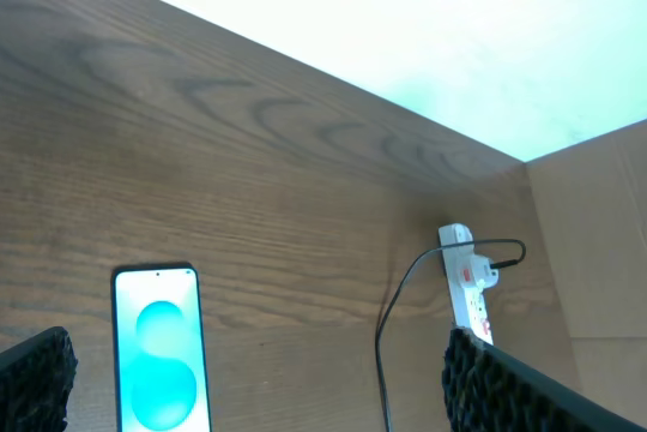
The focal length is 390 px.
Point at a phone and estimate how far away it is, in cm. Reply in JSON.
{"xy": [161, 372], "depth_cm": 31.7}
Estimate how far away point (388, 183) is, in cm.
58.9
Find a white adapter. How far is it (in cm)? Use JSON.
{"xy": [472, 276], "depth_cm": 56.2}
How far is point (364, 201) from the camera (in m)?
0.54
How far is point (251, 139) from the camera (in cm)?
45.1
